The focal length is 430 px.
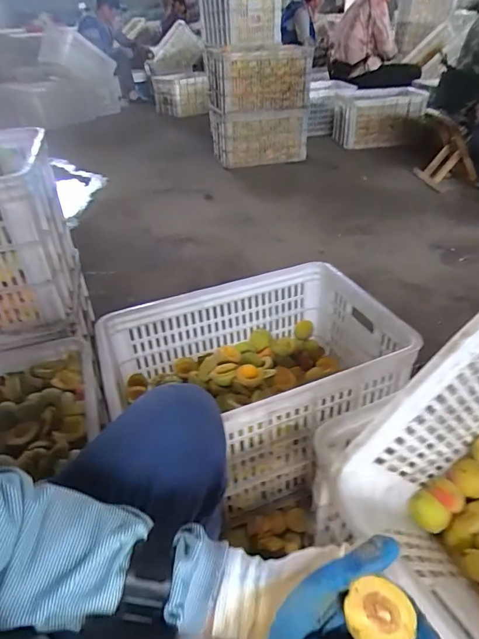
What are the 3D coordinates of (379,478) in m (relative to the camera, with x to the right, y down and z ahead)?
(0.170, 0.194, 0.522)

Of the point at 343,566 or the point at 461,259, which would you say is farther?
the point at 461,259

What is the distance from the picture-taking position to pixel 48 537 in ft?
1.059

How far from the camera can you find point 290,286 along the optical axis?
97.5 centimetres

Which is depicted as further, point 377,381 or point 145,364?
point 145,364

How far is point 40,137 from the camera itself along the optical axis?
812 mm

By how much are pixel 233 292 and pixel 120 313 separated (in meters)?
0.242

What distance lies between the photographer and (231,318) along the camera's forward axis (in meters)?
0.958

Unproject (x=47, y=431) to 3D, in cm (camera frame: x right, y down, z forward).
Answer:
(-28.8, 16.9, 64.3)

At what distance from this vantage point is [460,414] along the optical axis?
21.21 inches

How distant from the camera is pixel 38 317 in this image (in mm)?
795

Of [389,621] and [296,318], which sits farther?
[296,318]

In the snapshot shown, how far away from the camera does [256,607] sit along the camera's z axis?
318 millimetres

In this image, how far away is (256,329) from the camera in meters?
0.997

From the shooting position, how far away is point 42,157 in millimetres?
812

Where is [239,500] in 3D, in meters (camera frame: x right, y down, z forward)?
(0.001, 0.324, 0.769)

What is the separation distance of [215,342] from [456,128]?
5.962ft

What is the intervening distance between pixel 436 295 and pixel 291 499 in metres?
0.857

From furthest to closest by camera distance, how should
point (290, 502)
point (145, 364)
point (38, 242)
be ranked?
point (145, 364)
point (290, 502)
point (38, 242)

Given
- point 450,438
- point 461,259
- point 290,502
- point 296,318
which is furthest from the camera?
point 461,259

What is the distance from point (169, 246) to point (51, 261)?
0.932 m

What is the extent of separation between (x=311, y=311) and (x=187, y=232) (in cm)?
102.0

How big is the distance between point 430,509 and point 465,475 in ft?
0.219
